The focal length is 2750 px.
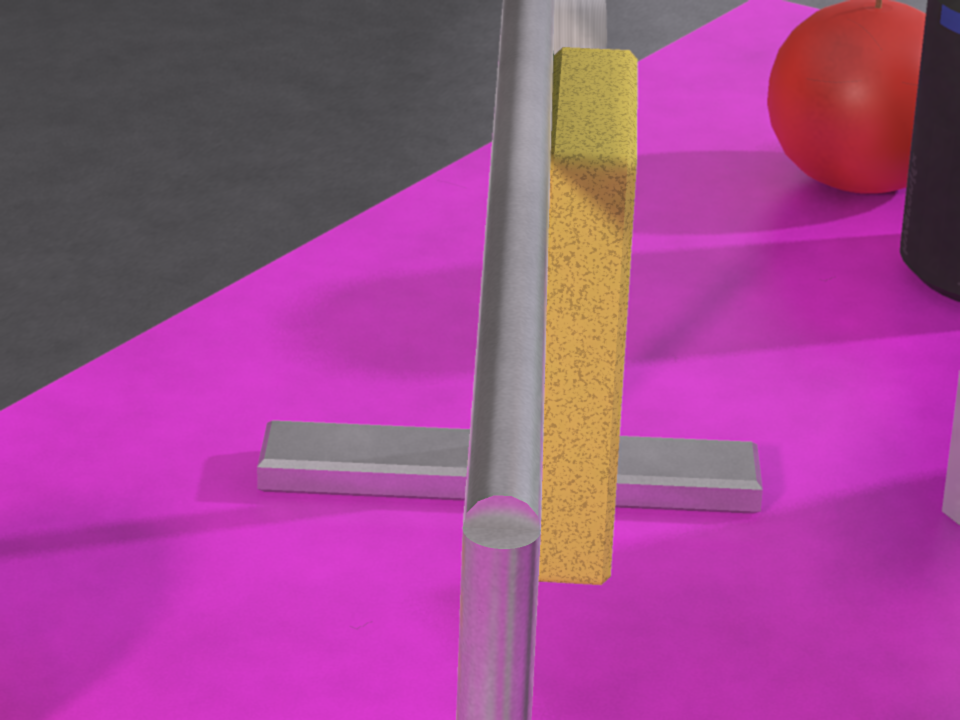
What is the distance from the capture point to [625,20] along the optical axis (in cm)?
375.6

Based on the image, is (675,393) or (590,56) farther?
(675,393)

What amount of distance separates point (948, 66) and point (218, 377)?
11.17 inches

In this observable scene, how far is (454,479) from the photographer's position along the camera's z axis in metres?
0.869

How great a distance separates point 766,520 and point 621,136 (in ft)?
1.005

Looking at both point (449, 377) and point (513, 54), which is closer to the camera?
point (513, 54)

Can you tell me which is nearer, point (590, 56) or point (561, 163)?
point (561, 163)

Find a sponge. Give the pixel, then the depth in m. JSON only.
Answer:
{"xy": [586, 307], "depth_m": 0.591}

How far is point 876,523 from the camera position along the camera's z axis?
87.0 cm

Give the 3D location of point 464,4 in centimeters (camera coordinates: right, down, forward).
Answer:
(-2.1, -49.1, 379.3)

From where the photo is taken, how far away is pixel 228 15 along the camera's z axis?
3.721 meters

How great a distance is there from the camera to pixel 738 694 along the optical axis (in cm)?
78.0

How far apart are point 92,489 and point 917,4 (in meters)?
3.119

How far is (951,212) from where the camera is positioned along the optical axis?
3.286 ft

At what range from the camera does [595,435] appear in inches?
23.79

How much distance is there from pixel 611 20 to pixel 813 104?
2.707 m

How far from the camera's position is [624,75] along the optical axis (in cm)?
61.9

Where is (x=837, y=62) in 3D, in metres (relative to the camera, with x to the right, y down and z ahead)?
(0.139, -0.116, 1.067)
